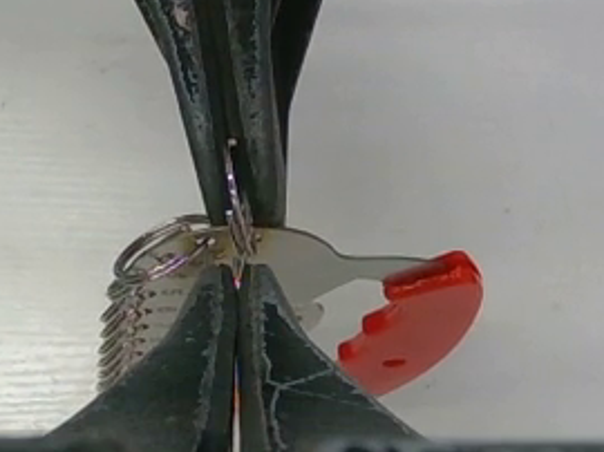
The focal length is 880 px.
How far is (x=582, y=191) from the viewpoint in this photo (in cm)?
36.7

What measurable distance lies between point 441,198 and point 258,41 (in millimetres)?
218

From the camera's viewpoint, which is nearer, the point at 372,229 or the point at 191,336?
the point at 191,336

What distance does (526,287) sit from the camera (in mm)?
344

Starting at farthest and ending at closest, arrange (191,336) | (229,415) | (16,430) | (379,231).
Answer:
(379,231), (16,430), (191,336), (229,415)

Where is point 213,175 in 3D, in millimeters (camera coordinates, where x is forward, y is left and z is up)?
(158, 16, 9)

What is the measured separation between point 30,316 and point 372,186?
14.3 centimetres

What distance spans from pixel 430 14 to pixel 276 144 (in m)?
0.261

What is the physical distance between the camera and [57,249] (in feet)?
1.079

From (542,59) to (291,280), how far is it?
263mm

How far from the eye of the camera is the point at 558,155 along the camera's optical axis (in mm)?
373

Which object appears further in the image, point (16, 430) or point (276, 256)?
point (16, 430)

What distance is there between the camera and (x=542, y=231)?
14.01 inches

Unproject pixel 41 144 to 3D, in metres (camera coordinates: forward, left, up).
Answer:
(0.349, 0.106, 0.033)

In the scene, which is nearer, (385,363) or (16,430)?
(385,363)

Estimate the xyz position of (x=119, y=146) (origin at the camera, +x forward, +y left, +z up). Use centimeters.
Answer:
(35.2, 7.5, 3.3)

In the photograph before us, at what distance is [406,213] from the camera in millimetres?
352

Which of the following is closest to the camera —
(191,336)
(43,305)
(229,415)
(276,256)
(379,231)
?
(229,415)

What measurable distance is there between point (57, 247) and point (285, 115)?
0.176 metres

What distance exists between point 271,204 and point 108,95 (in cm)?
22.0

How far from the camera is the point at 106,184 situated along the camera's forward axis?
0.343 m

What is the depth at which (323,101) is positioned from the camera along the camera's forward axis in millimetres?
372

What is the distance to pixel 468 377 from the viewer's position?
1.067 ft
